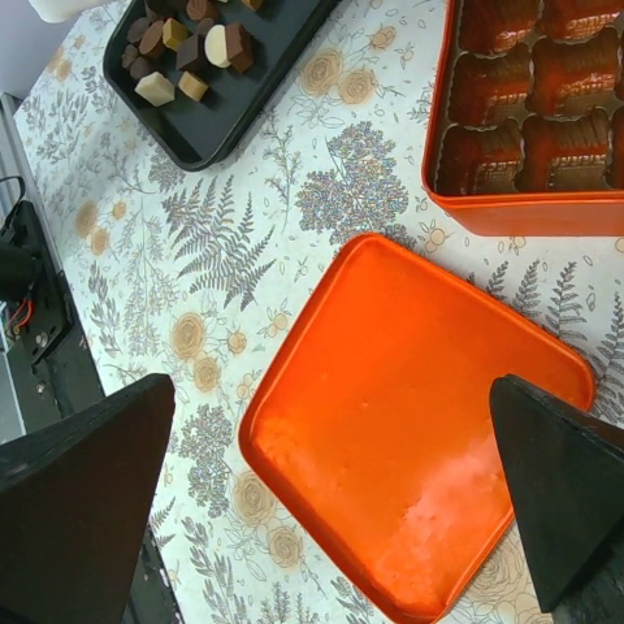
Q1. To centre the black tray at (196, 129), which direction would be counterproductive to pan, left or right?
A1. right

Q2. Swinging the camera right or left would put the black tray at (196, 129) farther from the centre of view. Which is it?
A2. right

